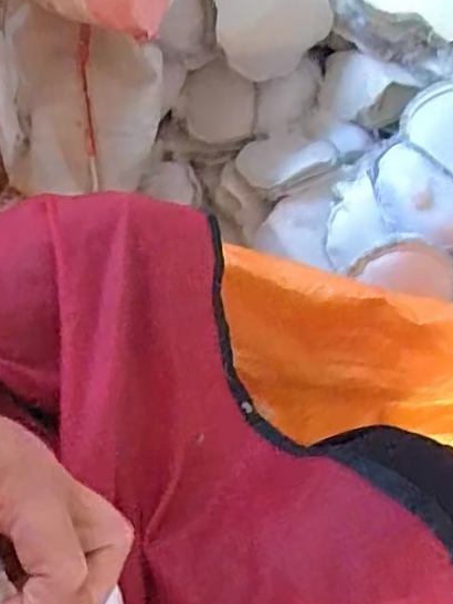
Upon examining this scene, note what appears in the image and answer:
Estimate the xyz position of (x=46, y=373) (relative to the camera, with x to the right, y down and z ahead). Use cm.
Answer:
(-11.3, 4.5, 43.9)

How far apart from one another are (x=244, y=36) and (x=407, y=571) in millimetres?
648

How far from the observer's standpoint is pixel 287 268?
2.048ft

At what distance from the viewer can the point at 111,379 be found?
17.80 inches

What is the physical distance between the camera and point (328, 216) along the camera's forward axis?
0.734 metres

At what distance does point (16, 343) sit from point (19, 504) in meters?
0.184

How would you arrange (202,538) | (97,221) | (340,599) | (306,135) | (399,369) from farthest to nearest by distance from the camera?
(306,135), (399,369), (97,221), (202,538), (340,599)

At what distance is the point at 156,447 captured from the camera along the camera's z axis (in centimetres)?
45.9

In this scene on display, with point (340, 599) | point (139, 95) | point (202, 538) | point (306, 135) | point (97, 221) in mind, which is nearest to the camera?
point (340, 599)

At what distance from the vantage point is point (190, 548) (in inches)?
16.34

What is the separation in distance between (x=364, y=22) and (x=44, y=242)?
0.499m

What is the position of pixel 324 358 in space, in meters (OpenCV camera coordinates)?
(0.088, 0.050, 0.624)

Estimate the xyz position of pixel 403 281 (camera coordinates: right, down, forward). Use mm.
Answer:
(172, -21, 669)

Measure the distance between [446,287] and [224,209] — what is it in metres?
0.294

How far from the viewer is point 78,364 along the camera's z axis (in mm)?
445

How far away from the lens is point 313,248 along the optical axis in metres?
0.745

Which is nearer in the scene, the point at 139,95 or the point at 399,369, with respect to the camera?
the point at 399,369

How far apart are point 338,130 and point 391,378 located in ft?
1.090

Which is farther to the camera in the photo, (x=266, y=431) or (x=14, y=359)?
(x=266, y=431)

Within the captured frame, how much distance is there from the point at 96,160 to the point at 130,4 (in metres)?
0.169

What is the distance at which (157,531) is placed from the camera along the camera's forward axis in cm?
42.5

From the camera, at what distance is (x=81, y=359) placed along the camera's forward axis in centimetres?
44.6

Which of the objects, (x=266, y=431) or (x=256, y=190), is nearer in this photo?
(x=266, y=431)
